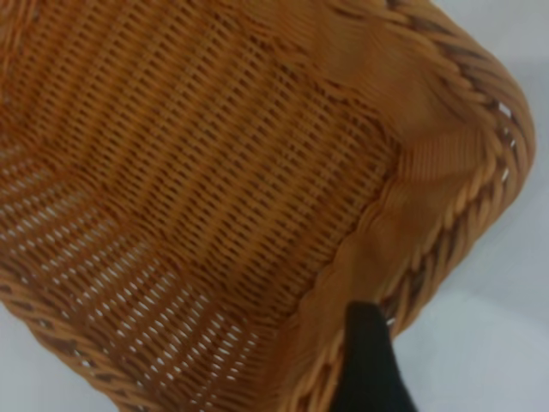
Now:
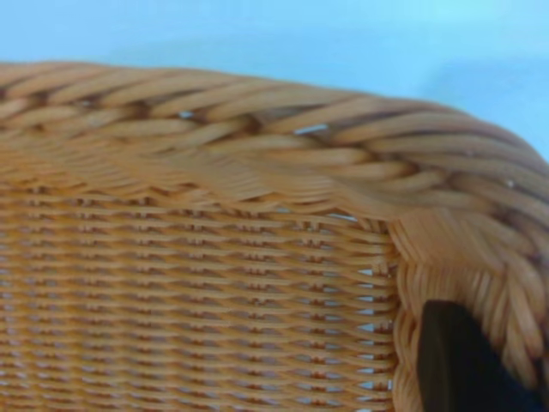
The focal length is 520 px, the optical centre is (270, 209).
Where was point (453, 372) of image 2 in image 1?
on the gripper
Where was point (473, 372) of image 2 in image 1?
on the gripper
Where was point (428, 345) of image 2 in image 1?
on the gripper
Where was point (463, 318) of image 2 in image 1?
on the gripper
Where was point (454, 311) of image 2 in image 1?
on the gripper
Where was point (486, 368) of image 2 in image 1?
on the gripper
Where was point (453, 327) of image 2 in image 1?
on the gripper
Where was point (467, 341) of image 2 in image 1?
on the gripper
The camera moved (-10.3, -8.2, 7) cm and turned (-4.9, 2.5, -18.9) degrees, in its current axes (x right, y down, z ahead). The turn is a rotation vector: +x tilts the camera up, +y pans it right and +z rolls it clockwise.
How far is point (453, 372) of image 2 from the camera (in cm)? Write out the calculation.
In image 1: it moves with the camera, so can't triangulate
Depth ≈ 9.4 cm
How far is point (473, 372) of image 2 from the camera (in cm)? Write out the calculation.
In image 1: it moves with the camera, so can't triangulate
Depth ≈ 9.3 cm
